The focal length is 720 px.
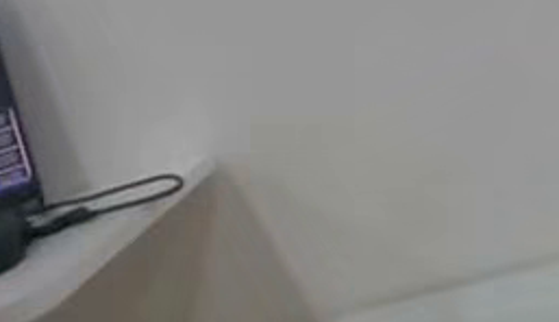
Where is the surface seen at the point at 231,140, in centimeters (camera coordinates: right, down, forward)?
(-4.7, -2.1, 73.5)

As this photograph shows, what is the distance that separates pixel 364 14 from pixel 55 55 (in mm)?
323

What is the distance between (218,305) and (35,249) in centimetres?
26.7

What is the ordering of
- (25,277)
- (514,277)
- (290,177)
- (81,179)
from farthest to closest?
(81,179), (290,177), (514,277), (25,277)

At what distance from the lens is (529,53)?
64.0cm

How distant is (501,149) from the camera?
2.189 ft

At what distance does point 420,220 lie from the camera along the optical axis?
2.311ft

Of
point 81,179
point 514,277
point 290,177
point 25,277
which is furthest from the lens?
point 81,179

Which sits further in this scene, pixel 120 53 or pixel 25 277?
pixel 120 53

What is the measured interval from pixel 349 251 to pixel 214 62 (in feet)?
0.77

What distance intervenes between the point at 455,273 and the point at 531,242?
82 mm

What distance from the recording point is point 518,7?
0.63 meters

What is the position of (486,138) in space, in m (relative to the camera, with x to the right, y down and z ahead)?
(0.198, -0.022, 0.669)

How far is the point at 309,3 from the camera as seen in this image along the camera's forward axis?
2.238 ft

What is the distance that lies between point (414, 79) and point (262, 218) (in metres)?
0.21

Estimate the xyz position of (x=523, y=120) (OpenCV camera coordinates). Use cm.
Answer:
(23.0, -3.8, 65.6)

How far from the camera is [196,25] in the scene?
2.350 ft

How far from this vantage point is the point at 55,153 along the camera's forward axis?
78.9cm

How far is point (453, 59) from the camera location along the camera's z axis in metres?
0.66

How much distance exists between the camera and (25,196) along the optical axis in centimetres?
74.6

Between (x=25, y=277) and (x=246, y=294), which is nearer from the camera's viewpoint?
(x=25, y=277)

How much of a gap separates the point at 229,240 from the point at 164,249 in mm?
75

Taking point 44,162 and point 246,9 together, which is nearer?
point 246,9
